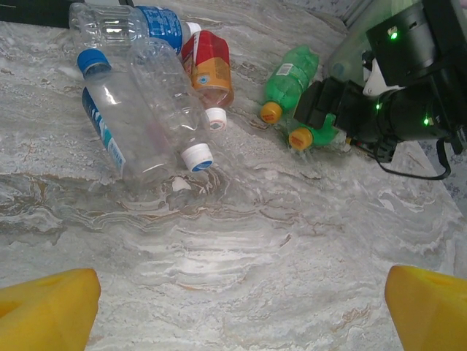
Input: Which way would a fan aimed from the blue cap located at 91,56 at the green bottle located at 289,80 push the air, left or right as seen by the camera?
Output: right
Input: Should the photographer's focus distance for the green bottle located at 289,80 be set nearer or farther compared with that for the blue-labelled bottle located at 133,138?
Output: farther
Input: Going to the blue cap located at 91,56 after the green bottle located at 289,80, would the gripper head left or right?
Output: left
